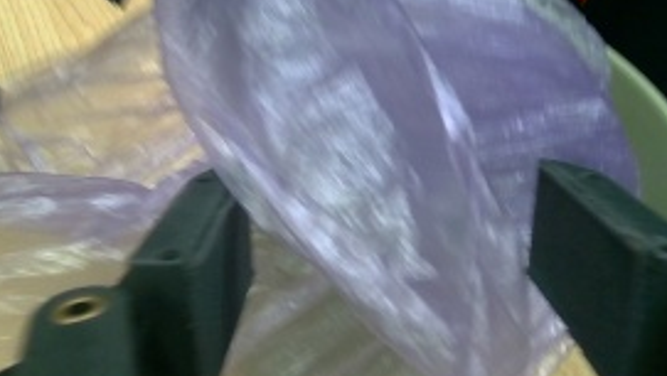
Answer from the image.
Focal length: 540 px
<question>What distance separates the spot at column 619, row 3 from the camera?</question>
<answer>1.76 m</answer>
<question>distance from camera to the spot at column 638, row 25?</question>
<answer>1.66 m</answer>
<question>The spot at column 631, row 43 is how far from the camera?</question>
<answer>1.69 m</answer>
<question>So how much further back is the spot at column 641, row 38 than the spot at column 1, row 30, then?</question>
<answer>1.19 m</answer>
